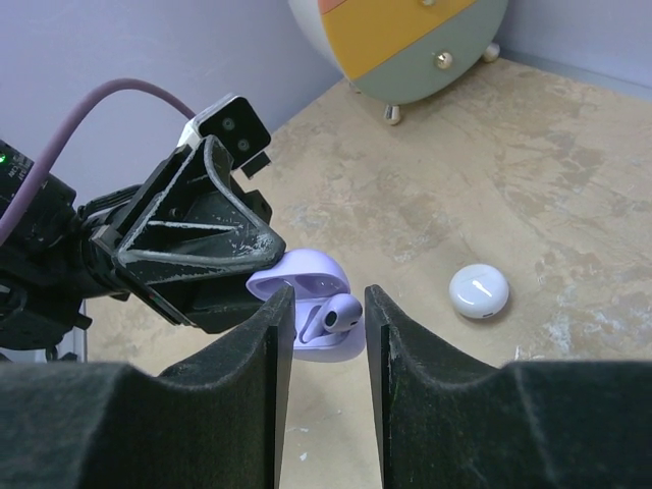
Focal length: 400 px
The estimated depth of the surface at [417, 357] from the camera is 3.2 inches.
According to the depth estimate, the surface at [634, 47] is 16.2 inches from the camera.
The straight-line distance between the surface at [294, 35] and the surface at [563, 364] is 28.0 inches.
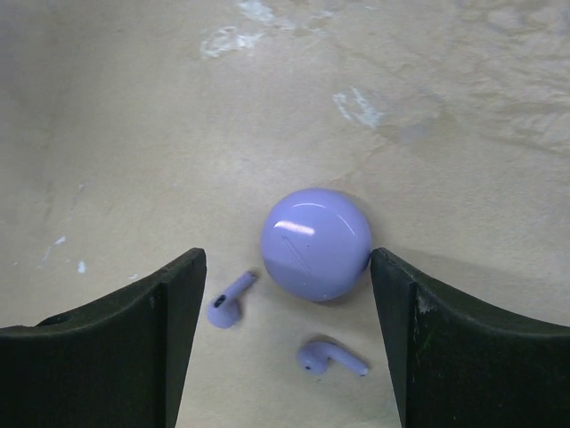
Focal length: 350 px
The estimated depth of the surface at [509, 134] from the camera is 5.6 inches.
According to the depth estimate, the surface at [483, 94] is 5.7 inches from the camera.
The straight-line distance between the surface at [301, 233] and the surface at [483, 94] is 3.8 inches.
